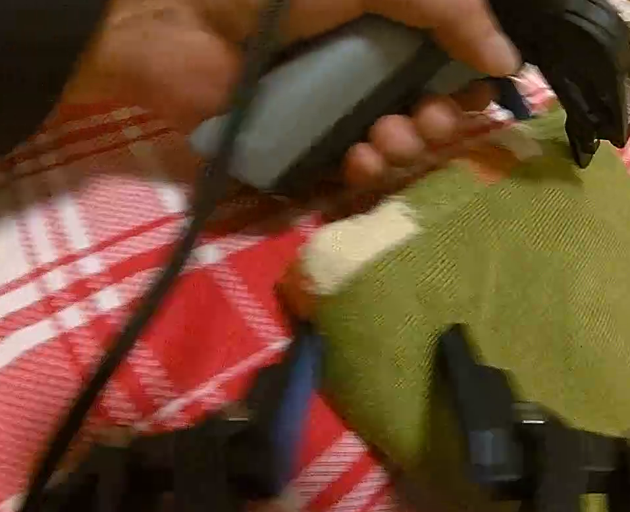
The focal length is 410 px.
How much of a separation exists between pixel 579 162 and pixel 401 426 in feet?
0.550

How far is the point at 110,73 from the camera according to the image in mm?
92

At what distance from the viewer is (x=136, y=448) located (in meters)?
0.076

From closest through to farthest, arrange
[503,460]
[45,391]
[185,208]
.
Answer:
[503,460] < [45,391] < [185,208]

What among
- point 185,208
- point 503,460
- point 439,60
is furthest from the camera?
point 185,208

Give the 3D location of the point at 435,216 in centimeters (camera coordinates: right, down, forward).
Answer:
(4.0, -1.3, 13.1)

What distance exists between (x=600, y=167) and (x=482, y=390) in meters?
0.190

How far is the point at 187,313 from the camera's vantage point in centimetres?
11.6

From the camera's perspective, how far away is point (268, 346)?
0.380 feet

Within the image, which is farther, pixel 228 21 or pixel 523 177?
pixel 523 177

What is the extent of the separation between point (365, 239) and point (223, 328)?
4.9cm

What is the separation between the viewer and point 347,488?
9.6 cm

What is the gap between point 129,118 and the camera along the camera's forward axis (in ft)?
0.511

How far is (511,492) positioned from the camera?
0.205 ft

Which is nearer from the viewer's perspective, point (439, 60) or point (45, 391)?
point (45, 391)

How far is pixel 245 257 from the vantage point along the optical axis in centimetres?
13.3

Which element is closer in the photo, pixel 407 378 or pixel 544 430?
pixel 544 430

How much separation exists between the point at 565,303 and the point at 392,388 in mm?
76

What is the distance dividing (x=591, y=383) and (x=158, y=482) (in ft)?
0.444

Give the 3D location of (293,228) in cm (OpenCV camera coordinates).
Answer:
(-0.8, -1.0, 14.5)

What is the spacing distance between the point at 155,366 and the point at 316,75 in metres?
0.092

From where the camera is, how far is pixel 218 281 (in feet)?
0.409

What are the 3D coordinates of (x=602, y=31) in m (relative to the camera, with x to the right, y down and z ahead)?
(0.094, -0.076, 0.095)
